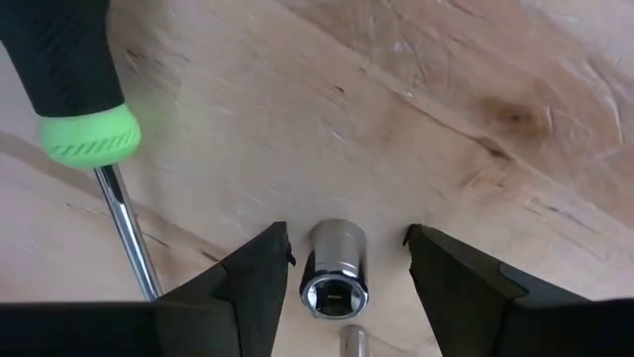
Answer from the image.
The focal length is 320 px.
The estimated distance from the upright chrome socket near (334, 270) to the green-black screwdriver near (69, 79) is 8.2 centimetres.
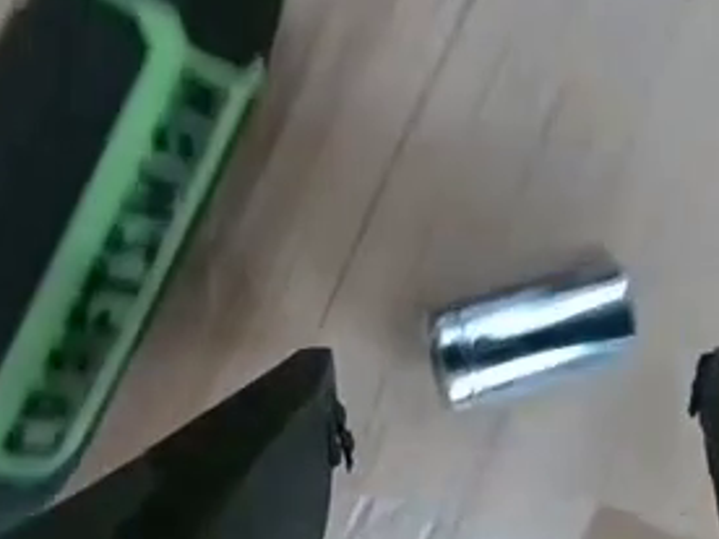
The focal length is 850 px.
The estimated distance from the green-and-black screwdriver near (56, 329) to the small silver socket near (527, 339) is 6.2 centimetres.
